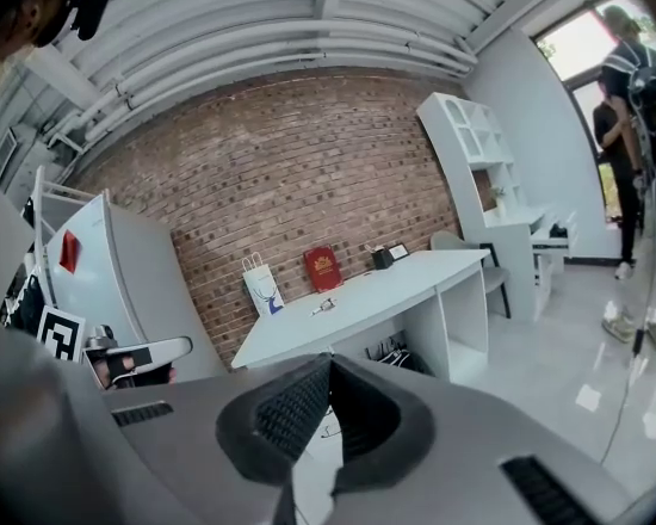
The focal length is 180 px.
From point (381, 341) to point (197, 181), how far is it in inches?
64.27

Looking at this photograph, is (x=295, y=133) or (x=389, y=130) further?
(x=389, y=130)

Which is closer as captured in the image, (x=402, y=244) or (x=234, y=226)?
(x=234, y=226)

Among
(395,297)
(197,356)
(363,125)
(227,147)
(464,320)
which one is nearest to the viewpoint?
(395,297)

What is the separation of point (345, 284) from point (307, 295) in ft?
0.857

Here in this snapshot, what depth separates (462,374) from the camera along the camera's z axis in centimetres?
77.4

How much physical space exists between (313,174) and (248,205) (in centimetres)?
46.7

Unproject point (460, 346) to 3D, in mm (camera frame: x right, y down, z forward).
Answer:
(860, 538, 937)

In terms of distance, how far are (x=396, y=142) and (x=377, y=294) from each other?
4.137 ft

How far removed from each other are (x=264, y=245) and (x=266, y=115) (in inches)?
37.73

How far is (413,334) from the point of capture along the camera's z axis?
1016mm

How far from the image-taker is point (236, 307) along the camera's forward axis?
1067mm

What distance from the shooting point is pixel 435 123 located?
1.121 m

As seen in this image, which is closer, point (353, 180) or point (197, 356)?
point (197, 356)

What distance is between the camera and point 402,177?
1268mm

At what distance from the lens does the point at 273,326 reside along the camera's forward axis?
793 mm

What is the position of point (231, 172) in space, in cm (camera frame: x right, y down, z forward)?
(-62.9, -59.5, 104.1)

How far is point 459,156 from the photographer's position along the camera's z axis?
3.532 ft

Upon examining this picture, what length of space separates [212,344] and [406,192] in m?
1.768

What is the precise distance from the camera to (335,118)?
1160 millimetres

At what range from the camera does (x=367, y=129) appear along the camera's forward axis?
1.209 m

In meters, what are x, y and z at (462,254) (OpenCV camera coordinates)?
(0.693, -0.045, 0.804)

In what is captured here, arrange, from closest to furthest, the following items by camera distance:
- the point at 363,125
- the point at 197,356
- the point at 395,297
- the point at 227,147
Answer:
the point at 395,297 → the point at 197,356 → the point at 227,147 → the point at 363,125
